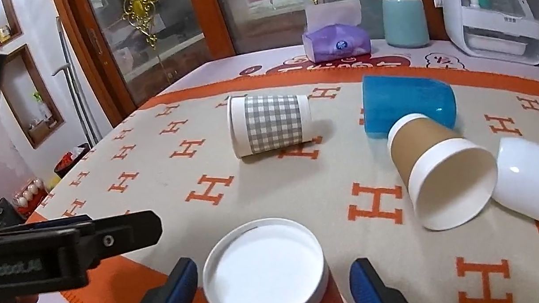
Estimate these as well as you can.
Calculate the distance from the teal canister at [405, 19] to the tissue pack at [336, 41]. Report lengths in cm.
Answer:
18.0 cm
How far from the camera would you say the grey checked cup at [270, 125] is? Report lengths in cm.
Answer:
27.1 cm
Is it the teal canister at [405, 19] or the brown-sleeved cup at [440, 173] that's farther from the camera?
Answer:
the teal canister
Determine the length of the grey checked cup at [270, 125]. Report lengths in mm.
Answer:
86 mm
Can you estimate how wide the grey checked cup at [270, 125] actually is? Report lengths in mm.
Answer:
60 mm
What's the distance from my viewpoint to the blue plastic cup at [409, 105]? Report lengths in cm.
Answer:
24.0 cm
